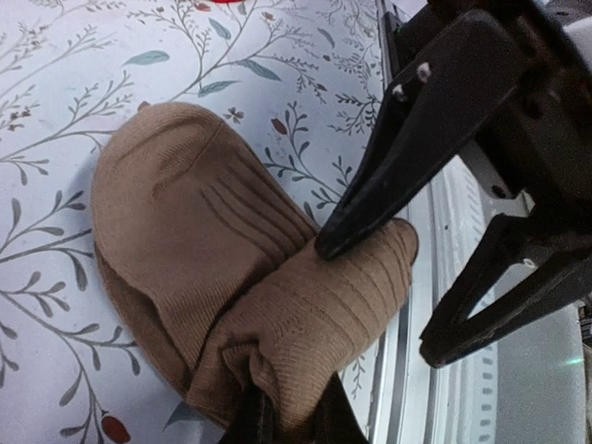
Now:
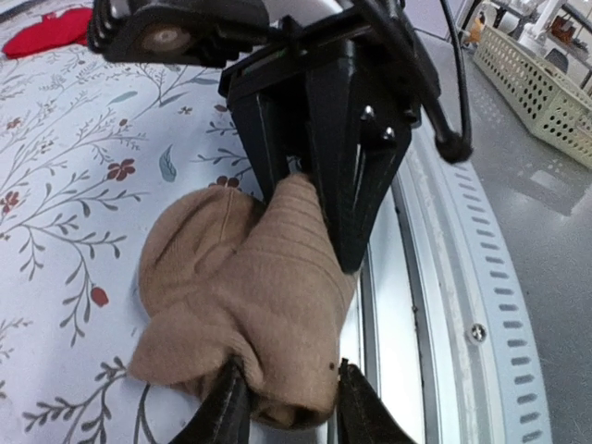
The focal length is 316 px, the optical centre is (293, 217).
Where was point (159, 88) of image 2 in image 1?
[201, 60]
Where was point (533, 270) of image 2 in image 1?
[508, 384]
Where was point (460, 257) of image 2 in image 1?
[466, 375]
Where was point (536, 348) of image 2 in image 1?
out of view
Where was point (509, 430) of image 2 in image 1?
out of view
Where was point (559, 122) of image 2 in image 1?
hidden
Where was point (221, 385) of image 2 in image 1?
on the gripper
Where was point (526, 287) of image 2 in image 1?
[500, 401]
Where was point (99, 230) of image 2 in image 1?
[104, 322]
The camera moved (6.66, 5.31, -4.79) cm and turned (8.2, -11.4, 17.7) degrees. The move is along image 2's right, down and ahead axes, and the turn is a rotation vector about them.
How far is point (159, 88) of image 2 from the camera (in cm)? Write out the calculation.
Same point in image 1: (201, 60)
Lens distortion: too large to triangulate
Estimated depth: about 21.9 cm
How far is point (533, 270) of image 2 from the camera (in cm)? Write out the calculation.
Same point in image 1: (508, 384)
Lens distortion: too large to triangulate
Estimated depth: about 17.5 cm
